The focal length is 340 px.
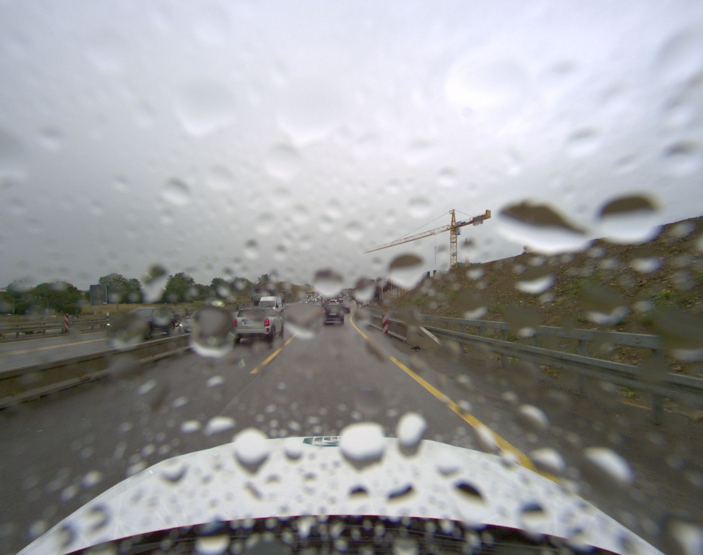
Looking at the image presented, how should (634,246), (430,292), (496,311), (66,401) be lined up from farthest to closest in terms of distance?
(430,292) → (496,311) → (634,246) → (66,401)

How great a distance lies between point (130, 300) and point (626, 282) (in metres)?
21.5

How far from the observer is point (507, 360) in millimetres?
10799

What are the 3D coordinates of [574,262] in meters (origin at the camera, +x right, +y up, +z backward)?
(11.60, 0.67, -19.14)

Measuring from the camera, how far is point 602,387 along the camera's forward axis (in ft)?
23.2

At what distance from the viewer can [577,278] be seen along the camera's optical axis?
1705cm

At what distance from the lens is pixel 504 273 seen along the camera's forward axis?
25.3 m

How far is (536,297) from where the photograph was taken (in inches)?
703

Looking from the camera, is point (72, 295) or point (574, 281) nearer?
point (574, 281)

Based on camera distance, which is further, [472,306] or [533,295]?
[472,306]

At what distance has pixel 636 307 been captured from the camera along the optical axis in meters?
11.7

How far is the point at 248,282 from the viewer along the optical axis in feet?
45.4

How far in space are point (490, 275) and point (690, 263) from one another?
14.7 metres

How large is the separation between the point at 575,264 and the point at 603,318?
7779 millimetres

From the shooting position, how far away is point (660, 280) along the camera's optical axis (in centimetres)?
1261

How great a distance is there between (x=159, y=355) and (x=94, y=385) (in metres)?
3.08

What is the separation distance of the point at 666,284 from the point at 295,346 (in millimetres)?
12818

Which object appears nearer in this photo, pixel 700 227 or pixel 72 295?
pixel 700 227

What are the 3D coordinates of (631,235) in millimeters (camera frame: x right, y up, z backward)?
(13345, 1913, -17838)

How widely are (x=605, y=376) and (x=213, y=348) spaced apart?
12.3m

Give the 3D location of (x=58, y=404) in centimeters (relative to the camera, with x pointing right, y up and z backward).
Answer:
(-540, -229, -576)

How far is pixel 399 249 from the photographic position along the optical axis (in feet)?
55.0

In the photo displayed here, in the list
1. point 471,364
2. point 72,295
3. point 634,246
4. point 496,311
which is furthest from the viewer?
point 72,295
